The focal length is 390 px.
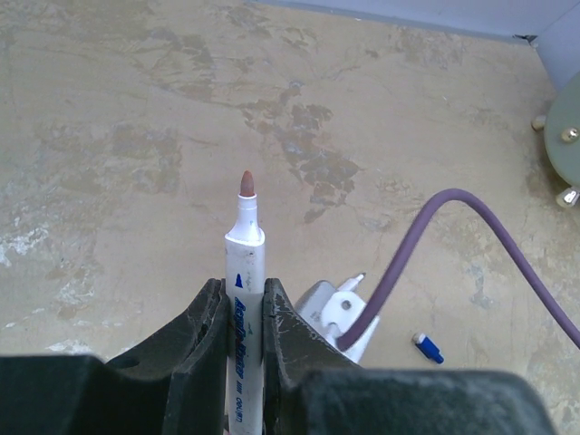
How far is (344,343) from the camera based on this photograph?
221 mm

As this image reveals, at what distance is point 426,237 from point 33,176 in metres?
0.45

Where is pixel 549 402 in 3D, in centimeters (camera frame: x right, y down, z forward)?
(31.6, 22.6, 48.8)

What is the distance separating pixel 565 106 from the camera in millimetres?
621

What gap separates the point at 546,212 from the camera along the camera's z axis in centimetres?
61.6

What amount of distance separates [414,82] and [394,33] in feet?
0.33

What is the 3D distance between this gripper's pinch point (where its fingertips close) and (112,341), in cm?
25.1

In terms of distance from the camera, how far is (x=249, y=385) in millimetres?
131

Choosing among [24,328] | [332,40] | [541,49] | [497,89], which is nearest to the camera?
[24,328]

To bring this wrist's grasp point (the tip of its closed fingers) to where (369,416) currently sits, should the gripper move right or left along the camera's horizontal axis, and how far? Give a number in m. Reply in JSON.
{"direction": "right", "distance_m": 0.022}

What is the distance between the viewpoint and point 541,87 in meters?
0.74

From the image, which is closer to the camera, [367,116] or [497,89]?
[367,116]

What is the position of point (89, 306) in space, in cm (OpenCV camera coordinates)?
(-18.1, 8.0, 33.8)

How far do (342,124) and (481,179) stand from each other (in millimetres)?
232

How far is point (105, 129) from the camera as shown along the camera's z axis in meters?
0.41

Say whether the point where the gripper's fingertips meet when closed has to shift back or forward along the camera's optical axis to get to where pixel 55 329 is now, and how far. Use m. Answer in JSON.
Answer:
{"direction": "forward", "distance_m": 0.175}

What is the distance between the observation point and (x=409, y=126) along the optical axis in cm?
57.5

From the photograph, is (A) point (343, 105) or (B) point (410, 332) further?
(A) point (343, 105)

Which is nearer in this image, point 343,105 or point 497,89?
point 343,105

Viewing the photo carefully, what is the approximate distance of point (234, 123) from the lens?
1.531 feet

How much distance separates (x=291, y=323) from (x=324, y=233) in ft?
1.19

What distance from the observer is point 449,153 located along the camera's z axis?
58.5 centimetres

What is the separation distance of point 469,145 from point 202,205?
427 millimetres

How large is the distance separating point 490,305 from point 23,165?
559mm

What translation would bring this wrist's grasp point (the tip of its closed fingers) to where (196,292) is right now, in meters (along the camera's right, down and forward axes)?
(-0.077, 0.048, 0.231)

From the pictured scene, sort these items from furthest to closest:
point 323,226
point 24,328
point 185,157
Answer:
point 323,226, point 185,157, point 24,328

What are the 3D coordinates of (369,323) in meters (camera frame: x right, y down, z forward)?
(0.047, 0.064, 0.237)
